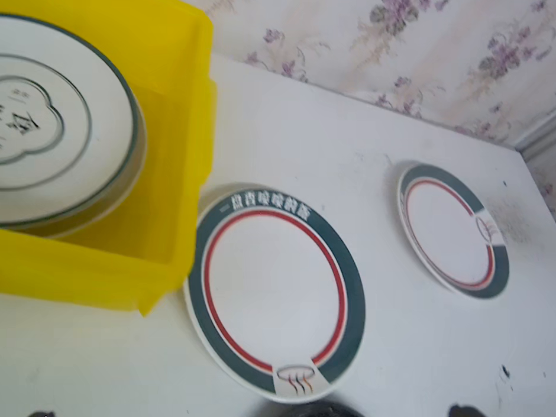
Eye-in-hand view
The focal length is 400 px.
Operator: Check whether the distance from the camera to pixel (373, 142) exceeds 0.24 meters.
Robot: yes
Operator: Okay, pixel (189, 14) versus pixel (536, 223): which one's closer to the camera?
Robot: pixel (189, 14)
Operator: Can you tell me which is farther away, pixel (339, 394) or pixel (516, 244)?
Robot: pixel (516, 244)
